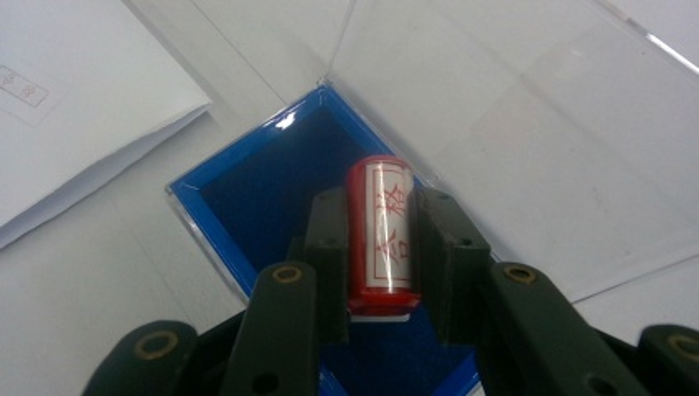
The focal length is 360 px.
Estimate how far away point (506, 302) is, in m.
0.062
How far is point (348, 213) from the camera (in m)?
0.096
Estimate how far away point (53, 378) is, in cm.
13.4
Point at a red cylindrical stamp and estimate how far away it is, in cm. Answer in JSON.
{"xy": [384, 296], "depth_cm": 8.5}
